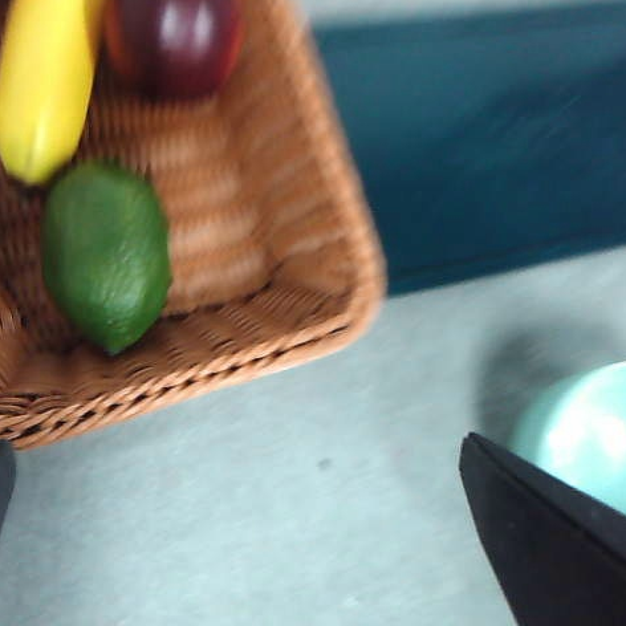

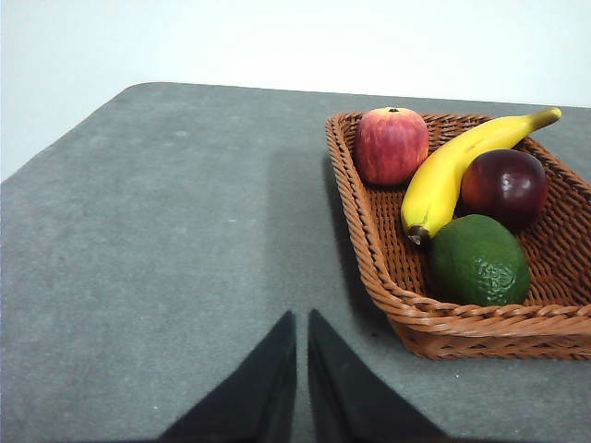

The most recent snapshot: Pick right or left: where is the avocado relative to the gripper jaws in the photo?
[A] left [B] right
B
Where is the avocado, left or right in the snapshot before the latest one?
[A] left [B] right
A
